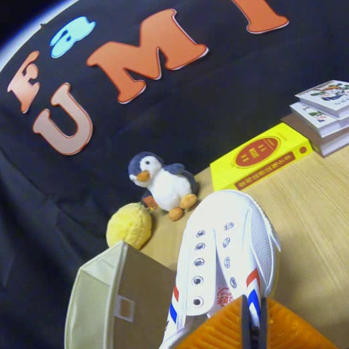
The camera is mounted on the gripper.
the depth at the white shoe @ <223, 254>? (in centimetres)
approximately 15.6 centimetres

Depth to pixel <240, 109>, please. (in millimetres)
approximately 726 millimetres

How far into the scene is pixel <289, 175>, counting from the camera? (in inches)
approximately 17.6 inches

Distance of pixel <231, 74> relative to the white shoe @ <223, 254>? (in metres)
approximately 0.704 metres

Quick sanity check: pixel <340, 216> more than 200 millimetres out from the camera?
yep

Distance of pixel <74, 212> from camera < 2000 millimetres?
yep

